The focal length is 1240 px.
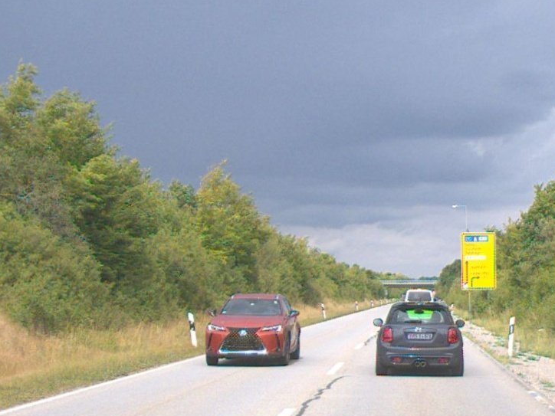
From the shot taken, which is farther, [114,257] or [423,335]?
[114,257]

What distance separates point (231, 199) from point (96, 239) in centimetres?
3090

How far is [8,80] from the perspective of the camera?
4085 cm

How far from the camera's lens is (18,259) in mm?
35523

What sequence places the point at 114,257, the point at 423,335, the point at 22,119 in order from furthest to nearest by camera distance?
the point at 114,257, the point at 22,119, the point at 423,335

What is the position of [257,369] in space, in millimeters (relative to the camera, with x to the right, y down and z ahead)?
(-389, 3117, 25219)

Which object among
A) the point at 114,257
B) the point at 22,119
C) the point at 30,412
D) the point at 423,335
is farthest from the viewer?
the point at 114,257

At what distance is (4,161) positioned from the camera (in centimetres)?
3857

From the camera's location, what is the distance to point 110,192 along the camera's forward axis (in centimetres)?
4546

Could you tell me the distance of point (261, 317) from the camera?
28.4 metres

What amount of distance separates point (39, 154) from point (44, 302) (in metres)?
8.82

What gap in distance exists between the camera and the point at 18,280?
3591 centimetres

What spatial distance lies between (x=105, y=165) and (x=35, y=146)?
239 centimetres

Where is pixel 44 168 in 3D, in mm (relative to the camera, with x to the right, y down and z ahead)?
(-7153, -1133, 39917)

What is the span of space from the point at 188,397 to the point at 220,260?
47.8 metres

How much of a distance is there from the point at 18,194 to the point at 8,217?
14.0 feet

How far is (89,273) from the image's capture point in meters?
39.3

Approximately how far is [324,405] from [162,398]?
8.98 feet

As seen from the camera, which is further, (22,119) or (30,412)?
(22,119)

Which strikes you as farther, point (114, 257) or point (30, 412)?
point (114, 257)

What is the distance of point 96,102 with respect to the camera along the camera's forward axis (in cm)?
4348

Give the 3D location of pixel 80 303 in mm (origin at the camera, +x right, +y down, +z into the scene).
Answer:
(-5581, 2626, 36321)

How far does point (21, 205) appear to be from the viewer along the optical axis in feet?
130
